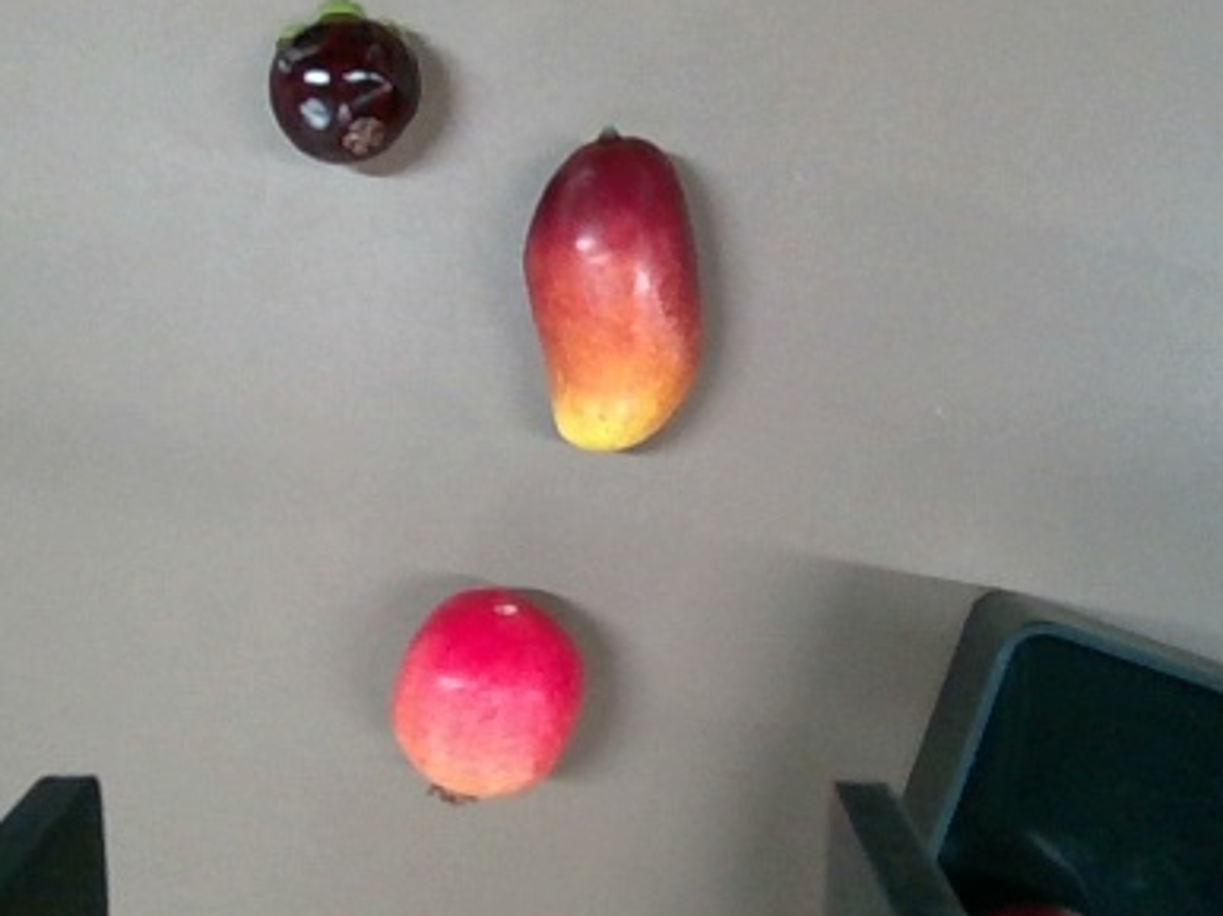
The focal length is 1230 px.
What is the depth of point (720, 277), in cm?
50.5
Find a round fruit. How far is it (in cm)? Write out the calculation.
Location: (346, 74)
Edge pixels: (289, 30), (396, 138)
Size in the image = sqrt((396 - 289)**2 + (138 - 30)**2) = 152 px
Real size ~ 6.0 cm
Depth = focal length * real size / size in the image = 1230 * 6.0 / 152 = 48.6 cm
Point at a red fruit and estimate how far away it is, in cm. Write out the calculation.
Location: (486, 698)
Edge pixels: (487, 591), (487, 797)
Size in the image = 797 - 591 = 206 px
Real size ~ 7.8 cm
Depth = focal length * real size / size in the image = 1230 * 7.8 / 206 = 46.6 cm
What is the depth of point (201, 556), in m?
0.556
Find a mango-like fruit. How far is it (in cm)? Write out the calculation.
Location: (613, 274)
Edge pixels: (589, 144), (643, 440)
Size in the image = sqrt((643 - 589)**2 + (440 - 144)**2) = 301 px
Real size ~ 11.6 cm
Depth = focal length * real size / size in the image = 1230 * 11.6 / 301 = 47.4 cm
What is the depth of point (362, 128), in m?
0.487
